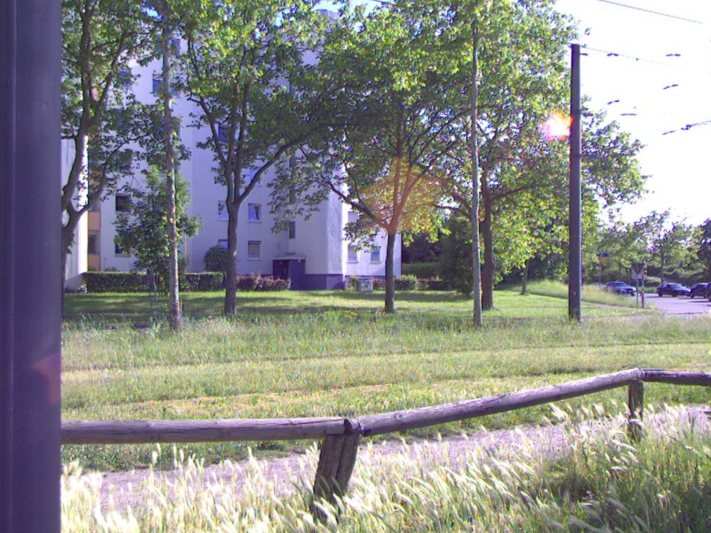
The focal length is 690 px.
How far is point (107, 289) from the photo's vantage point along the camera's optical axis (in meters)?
34.6

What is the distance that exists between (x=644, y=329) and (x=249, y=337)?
1092 centimetres

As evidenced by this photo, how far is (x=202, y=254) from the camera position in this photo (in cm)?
4735

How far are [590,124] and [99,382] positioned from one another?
1204 inches

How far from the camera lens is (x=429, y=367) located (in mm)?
10204

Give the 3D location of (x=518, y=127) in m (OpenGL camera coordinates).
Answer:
(7.04, 5.86, -31.33)

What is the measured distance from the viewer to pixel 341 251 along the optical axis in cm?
5848

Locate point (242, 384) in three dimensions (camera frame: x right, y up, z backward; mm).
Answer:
(-1395, -1389, -8334)

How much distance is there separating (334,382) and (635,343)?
905 centimetres

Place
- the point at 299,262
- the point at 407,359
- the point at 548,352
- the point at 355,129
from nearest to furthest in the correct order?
the point at 407,359 → the point at 548,352 → the point at 355,129 → the point at 299,262

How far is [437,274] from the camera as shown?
192 ft

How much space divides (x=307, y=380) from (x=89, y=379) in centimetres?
272

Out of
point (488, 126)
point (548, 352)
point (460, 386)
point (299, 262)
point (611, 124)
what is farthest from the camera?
point (299, 262)

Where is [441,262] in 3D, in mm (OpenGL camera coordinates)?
(6021, 236, -50180)

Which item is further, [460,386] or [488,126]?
[488,126]

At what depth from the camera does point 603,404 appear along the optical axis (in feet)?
26.4

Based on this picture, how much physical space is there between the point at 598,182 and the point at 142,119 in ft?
77.4

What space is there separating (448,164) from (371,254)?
27.2 m

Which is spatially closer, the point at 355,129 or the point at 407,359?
the point at 407,359

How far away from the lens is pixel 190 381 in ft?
27.1

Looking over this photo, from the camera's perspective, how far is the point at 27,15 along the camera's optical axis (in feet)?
5.86

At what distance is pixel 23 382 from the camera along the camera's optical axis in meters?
7.54

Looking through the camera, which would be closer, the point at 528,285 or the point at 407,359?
the point at 407,359
